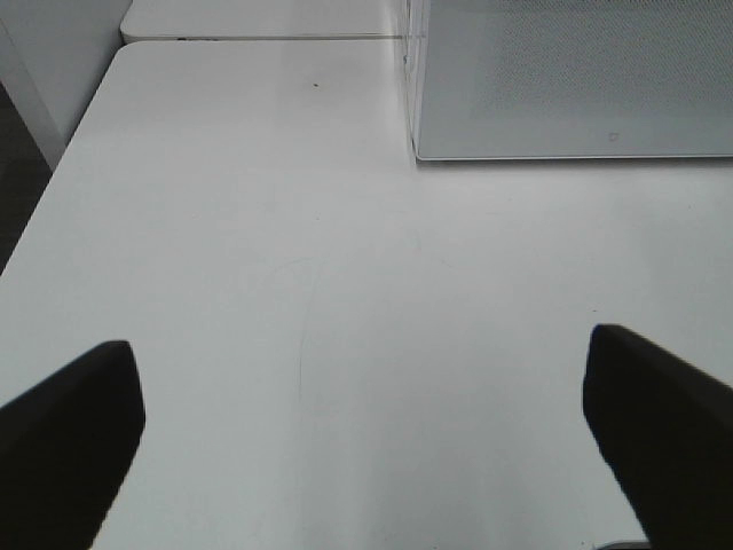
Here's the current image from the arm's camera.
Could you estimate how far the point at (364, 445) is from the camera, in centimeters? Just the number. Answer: 37.0
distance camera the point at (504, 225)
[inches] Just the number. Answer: 19.6
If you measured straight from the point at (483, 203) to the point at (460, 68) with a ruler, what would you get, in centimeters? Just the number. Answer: 12.2
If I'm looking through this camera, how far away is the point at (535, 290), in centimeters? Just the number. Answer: 45.0
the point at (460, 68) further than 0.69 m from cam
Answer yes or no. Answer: no
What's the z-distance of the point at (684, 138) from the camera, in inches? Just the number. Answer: 20.5
